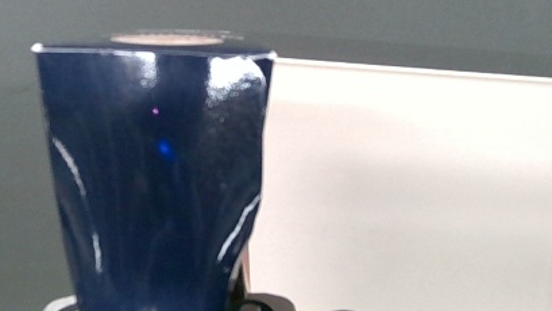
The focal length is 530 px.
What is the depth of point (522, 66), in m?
0.435
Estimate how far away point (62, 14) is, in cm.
40.5
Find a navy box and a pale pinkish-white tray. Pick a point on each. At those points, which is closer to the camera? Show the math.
Navy box: pixel (153, 223), depth ≈ 9.9 cm
Pale pinkish-white tray: pixel (423, 210), depth ≈ 44.0 cm
Compare the depths: 9.9 < 44.0
Closer: navy box
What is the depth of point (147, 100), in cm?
9.6
